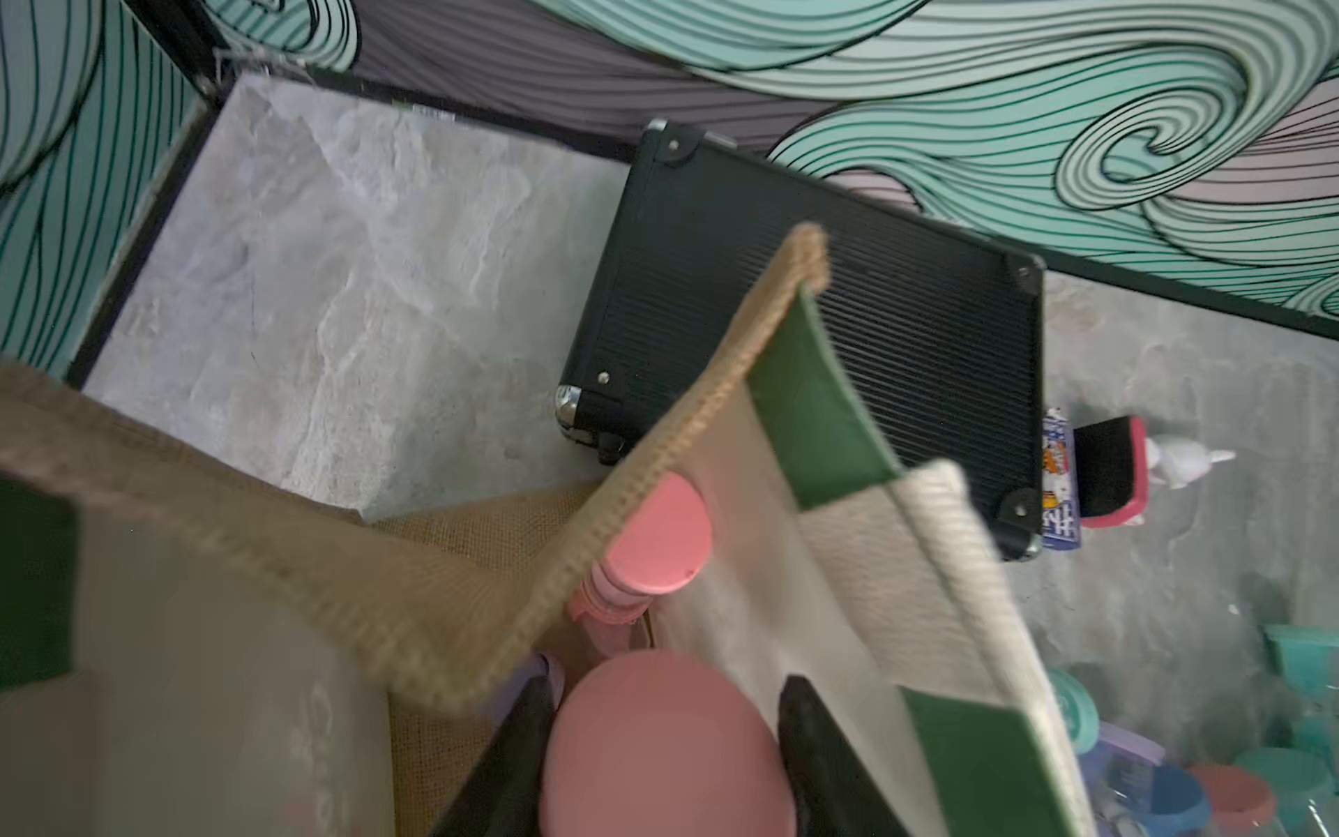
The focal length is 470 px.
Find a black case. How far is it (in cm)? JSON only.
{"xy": [932, 300], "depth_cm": 31.0}
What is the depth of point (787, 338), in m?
0.094
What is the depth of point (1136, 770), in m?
0.297
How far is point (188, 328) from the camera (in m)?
0.293
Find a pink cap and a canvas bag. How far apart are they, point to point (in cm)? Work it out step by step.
Pink cap: pixel (662, 759), depth ≈ 7.4 cm
Canvas bag: pixel (918, 617), depth ≈ 8.9 cm
Gap across the image ≈ 5.1 cm
Depth gap = 8.9 − 7.4 = 1.5 cm
Distance = √(gap across the image² + depth gap²) = √(5.1² + 1.5²) = 5.3 cm
